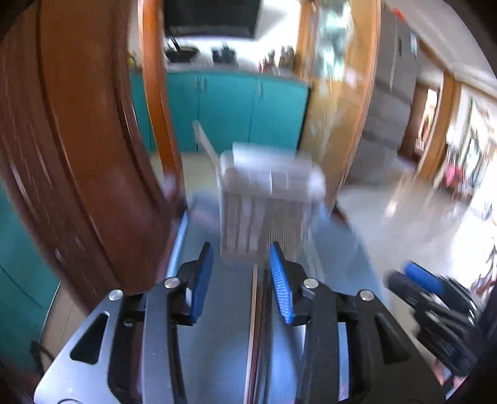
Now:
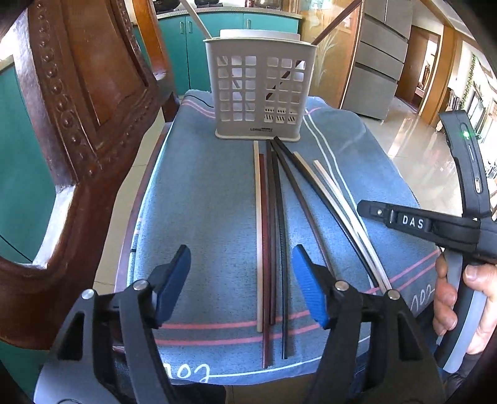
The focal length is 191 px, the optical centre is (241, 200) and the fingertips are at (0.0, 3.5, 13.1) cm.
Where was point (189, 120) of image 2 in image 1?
[198, 236]
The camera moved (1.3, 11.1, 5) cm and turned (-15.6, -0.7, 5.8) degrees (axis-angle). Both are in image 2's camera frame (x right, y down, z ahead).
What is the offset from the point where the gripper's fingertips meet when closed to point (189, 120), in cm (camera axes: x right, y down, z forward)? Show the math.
Match in image 1: (198, 236)
Lens distortion: too large to triangulate
Depth by eye ≈ 28.4 cm
Right of the camera ≈ -8.4 cm
Down from the camera ≈ -13.1 cm
Offset = (right, down, depth) - fingertips = (-8.4, -13.1, 28.4) - (0.0, 3.5, 13.1) = (-8.4, -16.6, 15.3) cm
Between the fingers? no
